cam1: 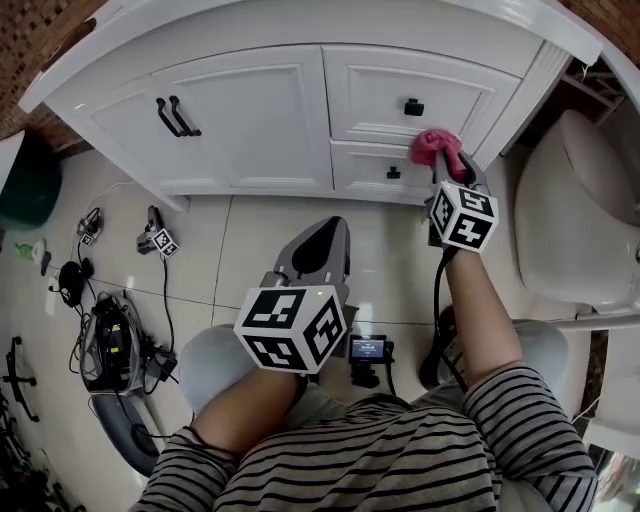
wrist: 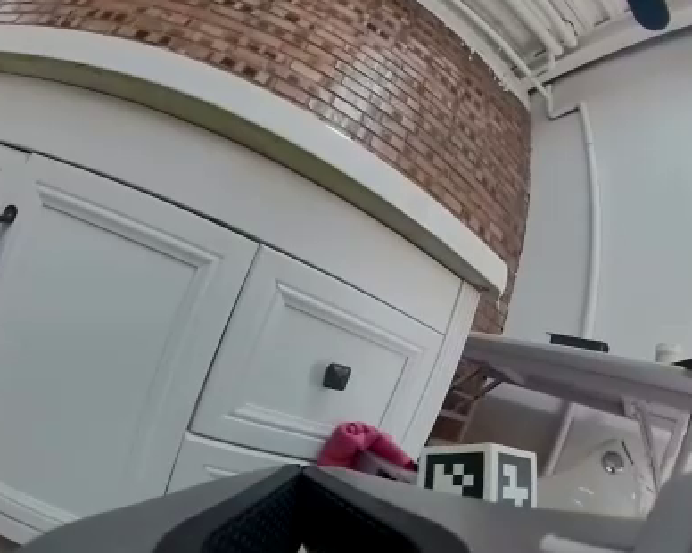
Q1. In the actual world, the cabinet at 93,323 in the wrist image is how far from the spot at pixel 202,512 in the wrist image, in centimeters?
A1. 27.1 cm

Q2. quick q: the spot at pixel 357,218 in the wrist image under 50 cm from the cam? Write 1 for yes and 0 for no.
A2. 1

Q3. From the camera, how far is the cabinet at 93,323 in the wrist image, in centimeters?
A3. 20.2 cm

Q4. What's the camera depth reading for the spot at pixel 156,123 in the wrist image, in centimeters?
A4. 24.9 cm

